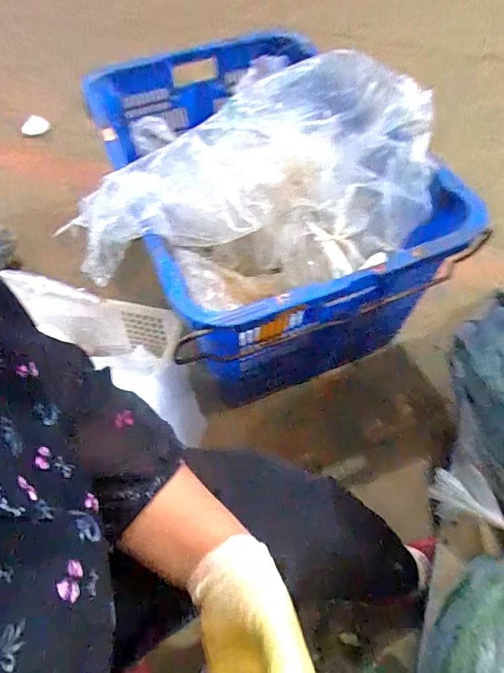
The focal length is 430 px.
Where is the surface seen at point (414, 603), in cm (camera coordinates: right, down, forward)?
(23.6, 38.9, 62.6)

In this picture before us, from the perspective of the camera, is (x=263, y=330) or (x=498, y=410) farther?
(x=263, y=330)

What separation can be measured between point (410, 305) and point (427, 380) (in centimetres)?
17.8

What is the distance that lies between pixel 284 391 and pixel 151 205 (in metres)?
0.462

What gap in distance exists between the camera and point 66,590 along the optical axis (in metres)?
0.202

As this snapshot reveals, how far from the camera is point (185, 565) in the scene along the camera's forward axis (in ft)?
1.040

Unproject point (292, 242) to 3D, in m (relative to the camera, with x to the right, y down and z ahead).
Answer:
(0.066, -0.153, 0.696)

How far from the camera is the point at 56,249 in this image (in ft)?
3.585

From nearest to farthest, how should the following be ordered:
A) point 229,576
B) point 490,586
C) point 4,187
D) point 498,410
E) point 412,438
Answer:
point 229,576 < point 490,586 < point 498,410 < point 412,438 < point 4,187

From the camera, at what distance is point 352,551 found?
2.168 ft

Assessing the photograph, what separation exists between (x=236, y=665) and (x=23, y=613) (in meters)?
0.169

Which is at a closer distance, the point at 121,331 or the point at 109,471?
the point at 109,471

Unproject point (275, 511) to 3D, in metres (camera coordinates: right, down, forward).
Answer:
(0.038, 0.282, 0.692)

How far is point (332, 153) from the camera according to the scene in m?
0.619

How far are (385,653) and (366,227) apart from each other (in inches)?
24.93

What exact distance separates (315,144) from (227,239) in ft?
0.619

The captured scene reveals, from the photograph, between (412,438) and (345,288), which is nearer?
(345,288)

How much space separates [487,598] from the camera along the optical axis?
42.0 cm

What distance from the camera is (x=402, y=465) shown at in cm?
78.9

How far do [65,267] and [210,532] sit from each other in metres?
0.970

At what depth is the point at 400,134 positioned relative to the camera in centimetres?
65.2

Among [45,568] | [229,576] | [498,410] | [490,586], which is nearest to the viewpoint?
[45,568]

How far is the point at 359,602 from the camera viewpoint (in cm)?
63.9
